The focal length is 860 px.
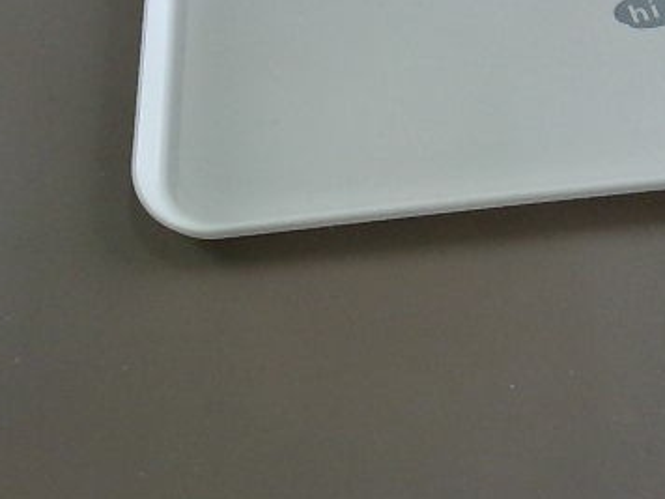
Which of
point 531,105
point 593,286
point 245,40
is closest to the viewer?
point 593,286

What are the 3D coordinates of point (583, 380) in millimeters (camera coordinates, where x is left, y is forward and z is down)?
(-81, 284, 42)

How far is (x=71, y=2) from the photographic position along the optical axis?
1.280 feet

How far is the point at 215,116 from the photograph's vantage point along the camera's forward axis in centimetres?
34.9

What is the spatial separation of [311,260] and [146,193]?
0.228 feet

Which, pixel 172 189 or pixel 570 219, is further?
pixel 172 189

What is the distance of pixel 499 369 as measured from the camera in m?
0.290

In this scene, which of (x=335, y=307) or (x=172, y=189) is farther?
(x=172, y=189)

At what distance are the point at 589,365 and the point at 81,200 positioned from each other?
20.3 centimetres

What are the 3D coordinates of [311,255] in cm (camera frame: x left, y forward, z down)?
(0.8, 31.9, 0.2)

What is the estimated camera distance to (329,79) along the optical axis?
346 millimetres

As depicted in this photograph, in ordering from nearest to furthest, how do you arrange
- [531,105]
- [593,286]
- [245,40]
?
1. [593,286]
2. [531,105]
3. [245,40]

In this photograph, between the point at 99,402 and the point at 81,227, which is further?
the point at 81,227

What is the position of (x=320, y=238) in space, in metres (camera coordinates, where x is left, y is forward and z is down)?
(0.005, 0.321, -0.004)

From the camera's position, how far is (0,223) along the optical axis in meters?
0.350

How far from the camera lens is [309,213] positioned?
0.318 metres

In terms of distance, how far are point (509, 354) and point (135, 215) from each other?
0.501ft

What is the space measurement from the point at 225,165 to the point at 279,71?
4.6 centimetres

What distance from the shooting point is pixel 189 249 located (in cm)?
32.9

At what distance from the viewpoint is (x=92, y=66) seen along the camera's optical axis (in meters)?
0.373

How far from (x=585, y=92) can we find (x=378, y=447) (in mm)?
150

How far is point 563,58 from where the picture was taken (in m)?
0.329

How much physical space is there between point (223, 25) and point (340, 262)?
0.406ft
